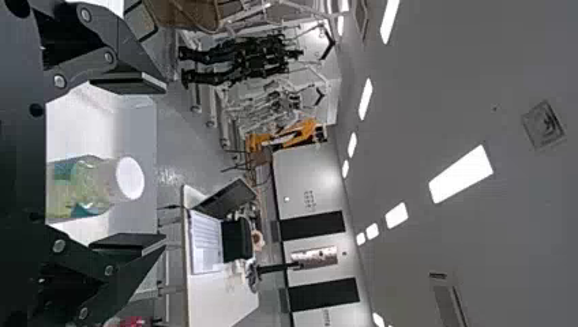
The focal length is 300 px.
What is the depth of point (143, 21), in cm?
238.9
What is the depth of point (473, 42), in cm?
240.4
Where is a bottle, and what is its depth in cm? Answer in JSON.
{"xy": [93, 183], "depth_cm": 24.2}
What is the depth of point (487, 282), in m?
2.656
